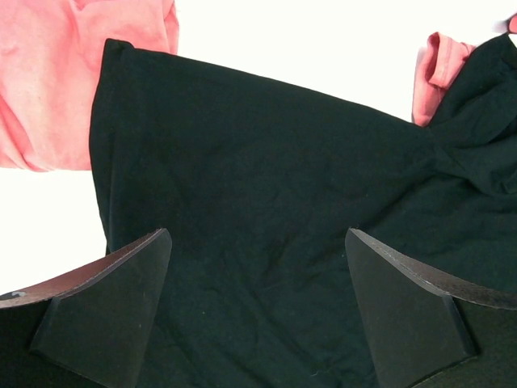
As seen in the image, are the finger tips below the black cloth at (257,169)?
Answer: yes
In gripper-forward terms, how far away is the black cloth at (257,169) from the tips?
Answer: 194 millimeters
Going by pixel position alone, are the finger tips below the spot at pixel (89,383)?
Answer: no
